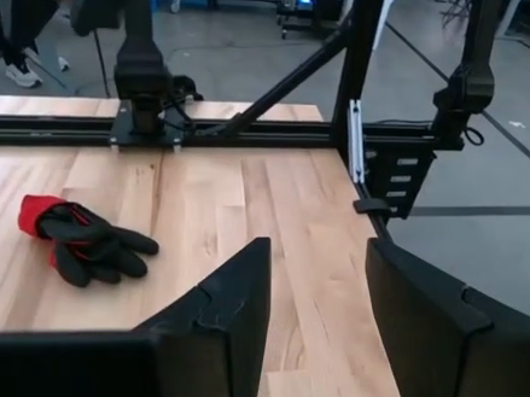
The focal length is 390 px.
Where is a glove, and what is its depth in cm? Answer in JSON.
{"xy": [93, 255], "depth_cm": 46.0}
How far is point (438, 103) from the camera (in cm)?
80.9
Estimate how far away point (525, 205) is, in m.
2.186
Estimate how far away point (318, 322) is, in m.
0.470
